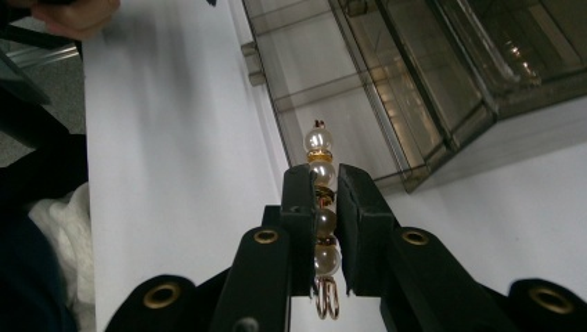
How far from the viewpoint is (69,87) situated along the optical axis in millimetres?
1027

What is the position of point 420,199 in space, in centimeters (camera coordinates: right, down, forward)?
(7.9, 2.0, 18.5)

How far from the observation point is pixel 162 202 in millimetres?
203

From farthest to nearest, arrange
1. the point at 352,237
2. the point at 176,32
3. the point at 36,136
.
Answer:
the point at 36,136
the point at 176,32
the point at 352,237

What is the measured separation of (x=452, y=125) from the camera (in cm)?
11.8

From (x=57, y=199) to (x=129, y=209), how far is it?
0.662 feet

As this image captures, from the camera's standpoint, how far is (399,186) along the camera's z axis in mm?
188

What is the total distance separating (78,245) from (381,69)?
0.317 m

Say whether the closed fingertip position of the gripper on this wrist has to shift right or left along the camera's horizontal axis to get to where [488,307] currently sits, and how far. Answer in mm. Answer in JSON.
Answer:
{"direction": "right", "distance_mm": 23}

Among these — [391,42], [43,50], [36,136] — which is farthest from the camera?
[43,50]

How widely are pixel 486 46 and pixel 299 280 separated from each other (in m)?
0.093

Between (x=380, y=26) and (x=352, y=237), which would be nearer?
(x=352, y=237)

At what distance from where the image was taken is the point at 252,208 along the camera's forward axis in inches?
7.67

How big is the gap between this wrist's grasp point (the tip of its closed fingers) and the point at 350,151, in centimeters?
9.3

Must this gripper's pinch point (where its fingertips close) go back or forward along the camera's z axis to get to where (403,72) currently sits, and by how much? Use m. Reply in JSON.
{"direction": "forward", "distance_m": 0.036}

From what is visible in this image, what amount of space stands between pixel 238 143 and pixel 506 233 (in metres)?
0.175

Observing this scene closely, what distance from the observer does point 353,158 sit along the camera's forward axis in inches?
7.74

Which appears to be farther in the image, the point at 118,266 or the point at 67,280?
the point at 67,280

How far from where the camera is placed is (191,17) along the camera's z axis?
25.1cm

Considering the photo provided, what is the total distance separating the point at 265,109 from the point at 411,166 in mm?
107

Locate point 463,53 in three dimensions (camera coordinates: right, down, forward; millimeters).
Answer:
(56, -37, 98)

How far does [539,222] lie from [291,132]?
0.159m

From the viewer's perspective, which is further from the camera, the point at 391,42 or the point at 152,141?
the point at 152,141

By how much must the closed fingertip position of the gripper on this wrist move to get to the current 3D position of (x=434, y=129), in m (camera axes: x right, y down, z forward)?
(0.054, -0.025, 0.021)

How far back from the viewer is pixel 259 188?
0.199 m

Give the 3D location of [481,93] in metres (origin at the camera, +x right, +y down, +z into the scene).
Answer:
(0.059, -0.023, 0.094)

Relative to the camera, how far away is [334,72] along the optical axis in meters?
0.219
